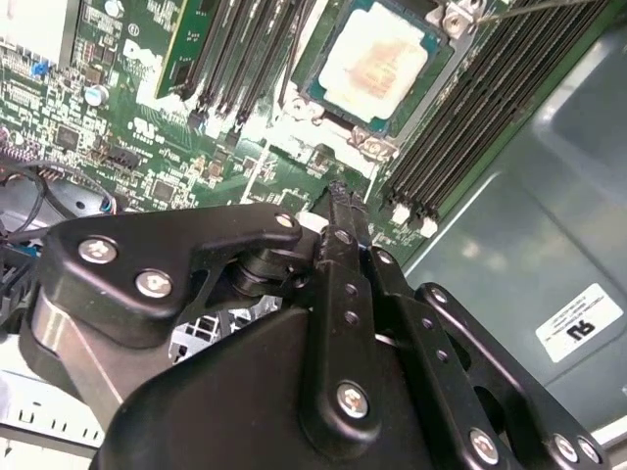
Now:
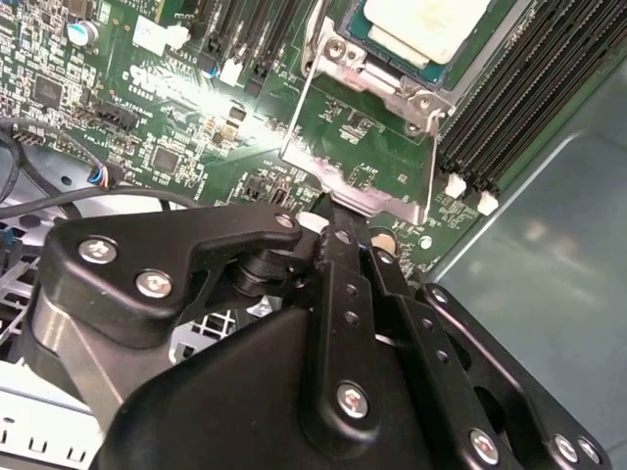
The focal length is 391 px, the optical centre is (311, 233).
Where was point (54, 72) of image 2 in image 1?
[73, 123]
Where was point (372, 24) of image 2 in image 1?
[326, 90]
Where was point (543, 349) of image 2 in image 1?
hidden
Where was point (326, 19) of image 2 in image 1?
[290, 83]
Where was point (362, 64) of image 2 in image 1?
[320, 118]
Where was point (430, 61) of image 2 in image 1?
[375, 116]
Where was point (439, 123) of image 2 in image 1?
[386, 163]
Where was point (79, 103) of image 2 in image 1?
[93, 146]
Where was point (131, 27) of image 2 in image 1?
[135, 89]
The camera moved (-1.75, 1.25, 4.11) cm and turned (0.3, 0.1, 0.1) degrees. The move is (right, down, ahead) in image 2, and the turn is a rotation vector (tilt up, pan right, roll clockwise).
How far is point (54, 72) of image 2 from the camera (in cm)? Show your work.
In image 1: (73, 123)
Lens distortion: small
Corrected for the turn = (73, 123) rotated by (-0.3, -0.1, -0.1) degrees = (72, 126)
Shift in y = 126 − 72 = 54 px
Pixels from centre = 126 − 233 = -107 px
Depth = (focal length × move down − pixels from centre × move ahead) / shift = (391 × 1.25 − (-107) × 4.11) / 54 = (488.75 − (-439.77)) / 54 = 928.52 / 54 = 17.2 cm
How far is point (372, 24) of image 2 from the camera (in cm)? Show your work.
In image 1: (326, 90)
Lens distortion: small
Corrected for the turn = (326, 90) rotated by (-0.3, -0.1, -0.1) degrees = (325, 92)
Shift in y = 92 − 24 = 68 px
Pixels from centre = 92 − 233 = -141 px
Depth = (focal length × move down − pixels from centre × move ahead) / shift = (391 × 1.25 − (-141) × 4.11) / 68 = (488.75 − (-579.51)) / 68 = 1068.26 / 68 = 15.7 cm
